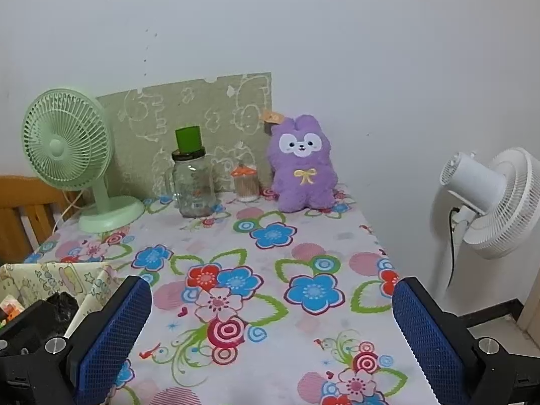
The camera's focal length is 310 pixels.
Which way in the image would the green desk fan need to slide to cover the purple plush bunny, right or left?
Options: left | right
right
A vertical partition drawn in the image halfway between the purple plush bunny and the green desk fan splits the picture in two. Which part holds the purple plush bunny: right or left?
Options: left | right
right
